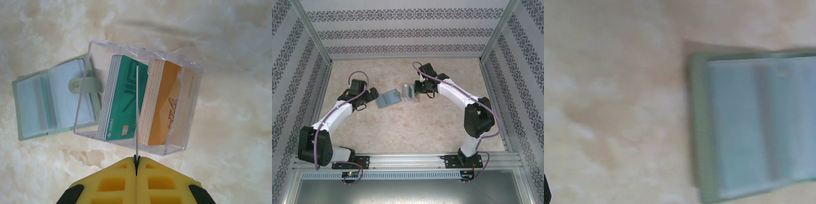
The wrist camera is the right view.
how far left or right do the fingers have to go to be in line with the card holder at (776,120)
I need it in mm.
right 64
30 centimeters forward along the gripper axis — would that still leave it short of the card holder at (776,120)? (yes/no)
no
